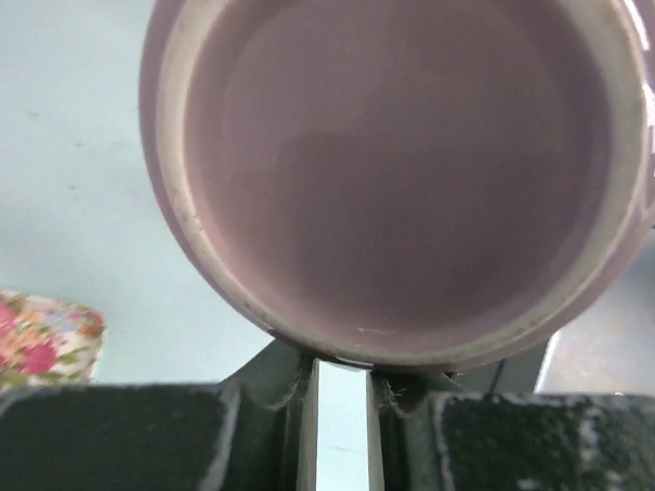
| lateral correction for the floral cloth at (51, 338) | left |
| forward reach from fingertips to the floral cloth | 10 cm |
